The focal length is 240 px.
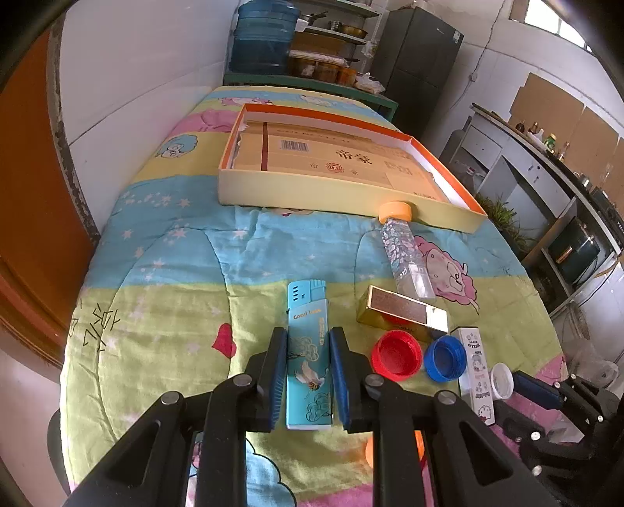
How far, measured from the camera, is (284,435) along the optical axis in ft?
0.313

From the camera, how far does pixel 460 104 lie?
4.816ft

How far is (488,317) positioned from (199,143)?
374 mm

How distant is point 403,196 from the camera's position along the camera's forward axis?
0.199 meters

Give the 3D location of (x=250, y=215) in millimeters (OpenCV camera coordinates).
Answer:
(-46, -44, 179)

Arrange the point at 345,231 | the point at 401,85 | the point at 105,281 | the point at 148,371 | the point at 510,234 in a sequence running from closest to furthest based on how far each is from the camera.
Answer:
the point at 148,371 → the point at 105,281 → the point at 345,231 → the point at 510,234 → the point at 401,85

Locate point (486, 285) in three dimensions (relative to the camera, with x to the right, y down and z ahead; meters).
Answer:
(0.184, 0.014, 0.200)

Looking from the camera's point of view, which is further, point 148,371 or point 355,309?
point 355,309

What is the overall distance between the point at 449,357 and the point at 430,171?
31.0 centimetres

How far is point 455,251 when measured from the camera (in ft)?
0.718

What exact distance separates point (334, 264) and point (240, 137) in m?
0.205

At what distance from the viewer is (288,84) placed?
2.569 ft

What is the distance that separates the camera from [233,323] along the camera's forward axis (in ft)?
0.413

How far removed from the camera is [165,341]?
108mm

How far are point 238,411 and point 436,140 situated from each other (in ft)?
8.446

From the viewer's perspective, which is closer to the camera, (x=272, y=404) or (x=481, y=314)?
(x=272, y=404)

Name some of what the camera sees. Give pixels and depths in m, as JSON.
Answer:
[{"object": "blue lighter", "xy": [308, 351], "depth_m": 0.115}, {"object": "quilt", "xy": [164, 304], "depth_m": 0.120}]

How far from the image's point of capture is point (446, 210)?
0.217 meters
